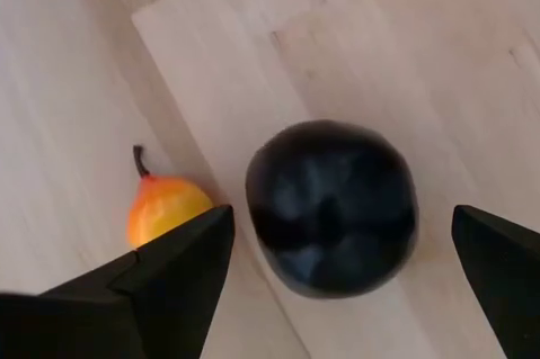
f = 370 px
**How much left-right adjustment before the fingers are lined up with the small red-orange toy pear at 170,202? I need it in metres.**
left by 0.059 m

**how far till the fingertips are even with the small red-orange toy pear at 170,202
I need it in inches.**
0.6 in

